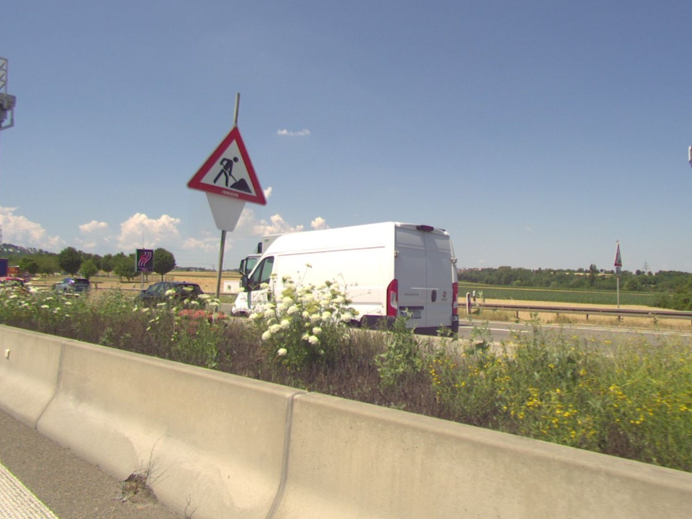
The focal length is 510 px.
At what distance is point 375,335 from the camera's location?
860 cm

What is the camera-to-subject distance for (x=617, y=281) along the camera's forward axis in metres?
20.8

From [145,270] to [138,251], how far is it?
2144 mm

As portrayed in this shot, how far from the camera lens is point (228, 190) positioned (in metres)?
7.30

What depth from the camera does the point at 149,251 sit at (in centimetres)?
5928

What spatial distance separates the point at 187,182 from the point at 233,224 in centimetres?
80

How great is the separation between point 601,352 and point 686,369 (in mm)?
2901

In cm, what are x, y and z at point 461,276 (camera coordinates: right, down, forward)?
(182, 26, 798)

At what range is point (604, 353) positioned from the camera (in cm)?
1130

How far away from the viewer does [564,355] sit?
10766mm

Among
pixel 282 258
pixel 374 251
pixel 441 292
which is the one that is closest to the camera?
pixel 441 292

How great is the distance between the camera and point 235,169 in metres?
7.43

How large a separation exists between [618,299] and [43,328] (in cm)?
2038

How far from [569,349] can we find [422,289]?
6.31 meters

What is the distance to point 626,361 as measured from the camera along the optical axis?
10.0m

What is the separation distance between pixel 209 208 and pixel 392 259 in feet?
10.0

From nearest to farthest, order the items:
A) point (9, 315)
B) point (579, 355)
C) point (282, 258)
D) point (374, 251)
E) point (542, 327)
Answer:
point (542, 327) < point (374, 251) < point (9, 315) < point (579, 355) < point (282, 258)

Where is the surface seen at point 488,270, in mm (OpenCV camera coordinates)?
(2426, 184, 8594)

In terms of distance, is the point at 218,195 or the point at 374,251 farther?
the point at 374,251

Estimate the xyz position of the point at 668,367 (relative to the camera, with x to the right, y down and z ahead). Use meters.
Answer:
(6.12, 2.00, 9.34)

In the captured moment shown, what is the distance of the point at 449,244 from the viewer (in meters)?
7.80

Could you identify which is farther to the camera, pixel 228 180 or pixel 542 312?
pixel 228 180

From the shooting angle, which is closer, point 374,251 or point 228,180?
point 228,180
